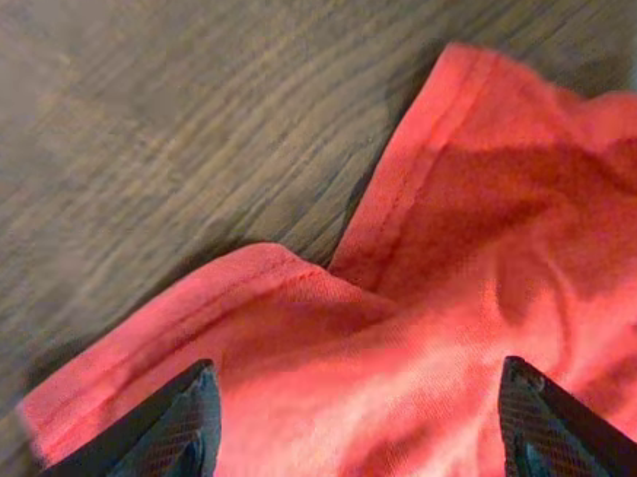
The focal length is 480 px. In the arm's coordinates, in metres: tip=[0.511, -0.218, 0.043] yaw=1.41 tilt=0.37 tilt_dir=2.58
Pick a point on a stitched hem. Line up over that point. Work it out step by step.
Stitched hem: at (397, 156)
Where the gripper would land: (340, 325)
Offset right in the image ≈ 0.018 m
Offset up in the image ≈ 0.046 m
Image right, in the arm's axes = (cos(yaw), sin(yaw)) = (cos(1.41), sin(1.41)) = (0.160, 0.987)
Image up, in the arm's axes = (-sin(yaw), cos(yaw)) = (-0.987, 0.160)
Move = offset right · image right + offset up · image up = 0.018 · (0.160, 0.987) + 0.046 · (-0.987, 0.160) = (-0.043, 0.025) m
Goal = tip + move = (0.511, -0.218) + (-0.043, 0.025) = (0.468, -0.193) m
Length of the move = √((-0.043)² + 0.025²) = 0.050 m
Lined up already (within 0.02 m)? 0.050 ≥ 0.02, so no
